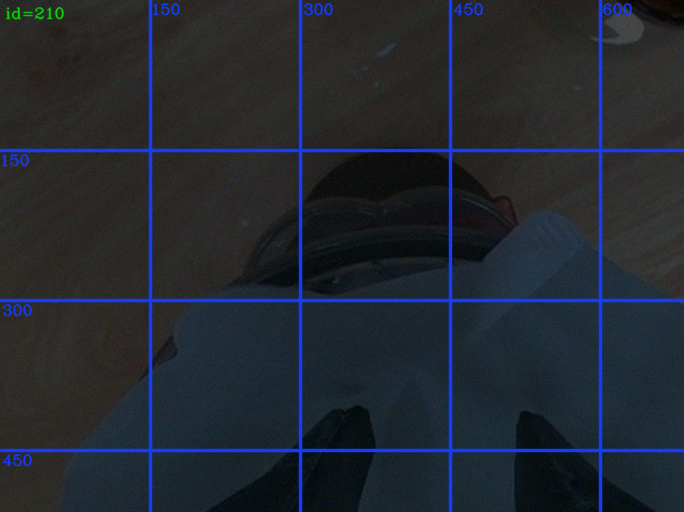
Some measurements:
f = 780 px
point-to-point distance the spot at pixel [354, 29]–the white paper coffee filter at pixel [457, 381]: 206 millimeters
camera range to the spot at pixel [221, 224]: 336 millimeters
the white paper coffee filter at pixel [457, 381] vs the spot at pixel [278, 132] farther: the spot at pixel [278, 132]
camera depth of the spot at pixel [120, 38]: 321 millimeters
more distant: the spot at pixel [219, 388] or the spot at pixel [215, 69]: the spot at pixel [215, 69]
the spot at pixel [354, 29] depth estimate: 316 millimeters
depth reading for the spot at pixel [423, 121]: 323 millimeters
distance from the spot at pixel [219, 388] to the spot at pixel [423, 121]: 204 millimeters
